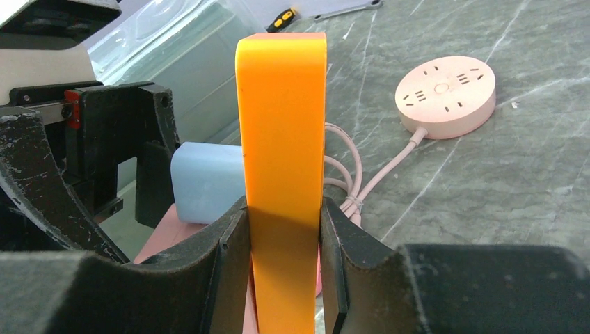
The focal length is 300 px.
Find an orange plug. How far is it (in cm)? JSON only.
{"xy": [282, 139], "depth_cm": 10.8}
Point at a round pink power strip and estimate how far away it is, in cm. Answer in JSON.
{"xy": [445, 93], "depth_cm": 32.2}
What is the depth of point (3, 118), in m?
0.112
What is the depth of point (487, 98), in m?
0.296
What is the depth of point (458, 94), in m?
0.314
